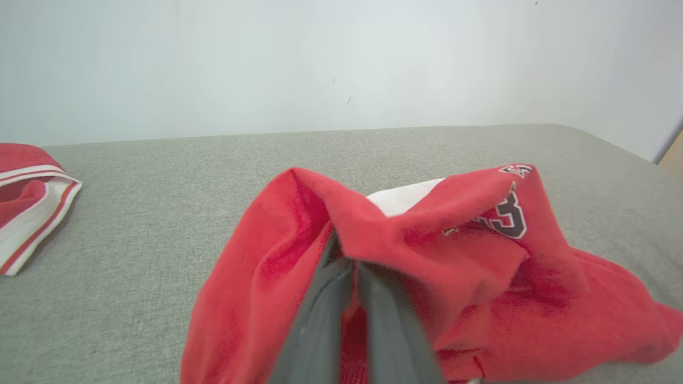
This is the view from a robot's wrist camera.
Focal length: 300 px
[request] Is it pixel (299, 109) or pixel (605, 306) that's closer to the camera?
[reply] pixel (605, 306)
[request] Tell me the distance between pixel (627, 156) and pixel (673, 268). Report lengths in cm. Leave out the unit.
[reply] 32.2
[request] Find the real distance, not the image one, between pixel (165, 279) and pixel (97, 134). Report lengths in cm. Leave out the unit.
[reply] 45.0
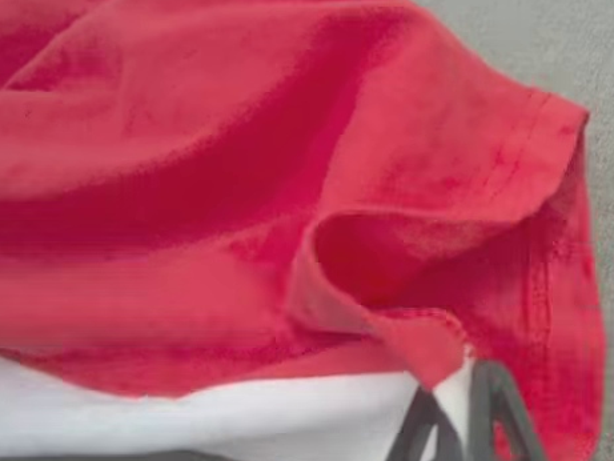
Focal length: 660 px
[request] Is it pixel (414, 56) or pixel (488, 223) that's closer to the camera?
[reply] pixel (488, 223)
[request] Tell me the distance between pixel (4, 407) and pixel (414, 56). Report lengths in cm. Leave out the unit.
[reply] 12.6
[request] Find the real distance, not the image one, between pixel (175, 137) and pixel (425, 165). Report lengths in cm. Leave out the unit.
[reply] 6.2
